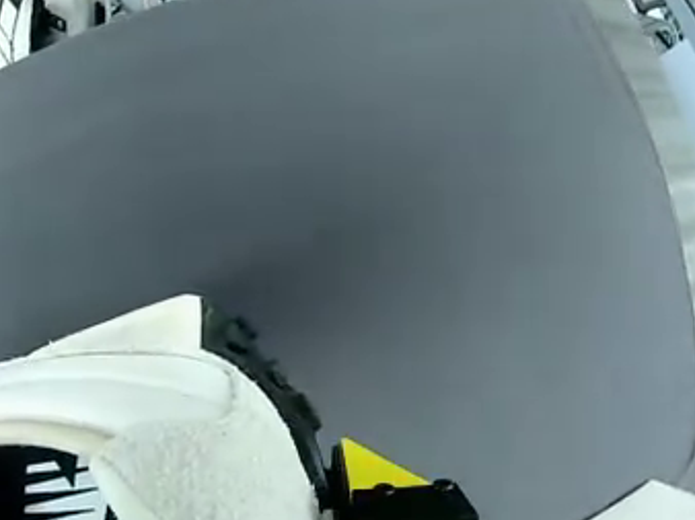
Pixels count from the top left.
Could you tell me how far apart the surface at x=492, y=200 and the surface at x=52, y=262 really are?
a. 0.266 metres
b. 0.166 metres
c. 0.427 metres
d. 0.685 metres
c. 0.427 metres
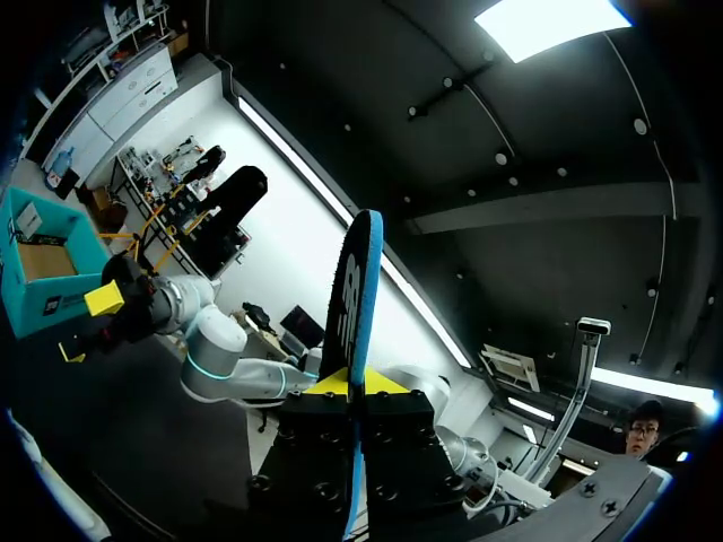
Could you tell me how far apart the surface at x=233, y=146 and the surface at x=547, y=270 really are?
a. 2.739 metres
b. 6.982 metres
c. 4.373 metres
d. 1.716 metres
c. 4.373 metres
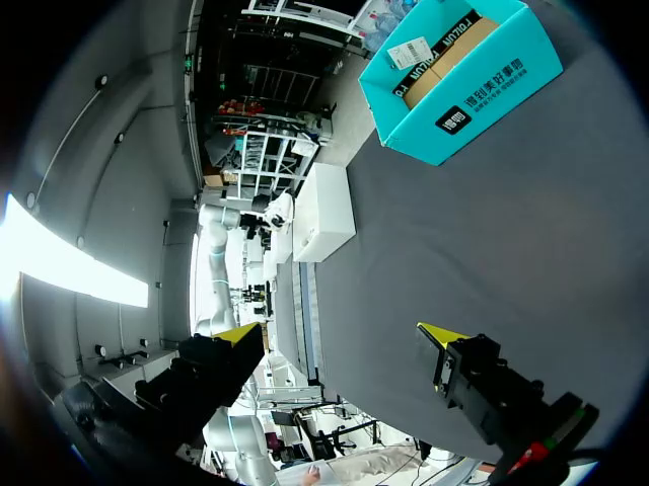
Could you tell me how far apart the surface at x=312, y=236 and the surface at x=273, y=371 really are?
a. 2.848 metres
b. 4.193 metres
b. 4.193 metres
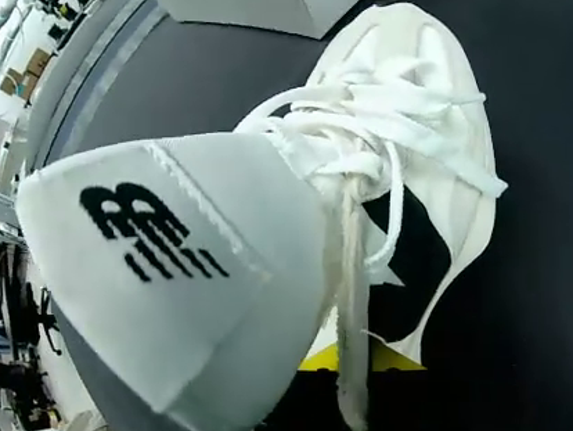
Could you tell me how far apart the surface at x=547, y=90 and the surface at x=122, y=119 really are?
a. 0.607 metres
b. 0.330 metres
a. 0.607 metres
